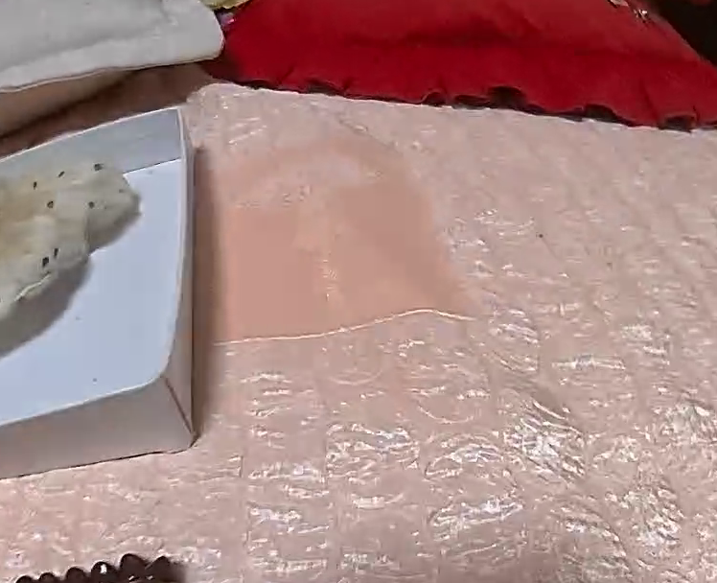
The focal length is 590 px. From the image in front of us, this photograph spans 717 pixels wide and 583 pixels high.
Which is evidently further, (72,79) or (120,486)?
(72,79)

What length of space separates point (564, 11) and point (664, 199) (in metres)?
0.149

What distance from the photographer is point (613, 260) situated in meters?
0.242

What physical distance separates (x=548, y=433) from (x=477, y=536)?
43 mm

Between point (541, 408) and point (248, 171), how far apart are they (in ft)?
0.622

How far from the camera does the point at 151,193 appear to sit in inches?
12.01

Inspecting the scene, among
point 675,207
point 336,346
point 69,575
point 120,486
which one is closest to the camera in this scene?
point 69,575

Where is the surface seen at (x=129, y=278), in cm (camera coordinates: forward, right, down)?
(25.0, -10.0, -0.8)

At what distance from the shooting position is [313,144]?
31.4cm

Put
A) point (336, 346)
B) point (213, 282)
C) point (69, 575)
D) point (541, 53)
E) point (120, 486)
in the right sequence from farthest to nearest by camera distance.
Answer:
point (541, 53) > point (213, 282) > point (336, 346) > point (120, 486) > point (69, 575)

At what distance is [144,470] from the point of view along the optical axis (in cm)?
17.6

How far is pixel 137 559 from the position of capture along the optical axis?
14.8 cm

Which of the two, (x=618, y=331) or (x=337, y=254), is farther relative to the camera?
(x=337, y=254)

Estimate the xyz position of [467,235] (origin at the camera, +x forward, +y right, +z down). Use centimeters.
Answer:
(25.5, 4.7, -2.6)

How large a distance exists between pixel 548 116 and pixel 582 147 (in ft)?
0.128

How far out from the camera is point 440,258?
243 mm

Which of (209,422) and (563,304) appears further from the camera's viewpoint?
(563,304)

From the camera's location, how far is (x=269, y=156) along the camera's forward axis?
309mm

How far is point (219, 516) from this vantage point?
6.37 inches

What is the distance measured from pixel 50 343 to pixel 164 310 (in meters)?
0.052

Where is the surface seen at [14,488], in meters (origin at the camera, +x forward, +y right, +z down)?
(0.172, -0.119, 0.065)

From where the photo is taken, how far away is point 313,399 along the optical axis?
0.193m
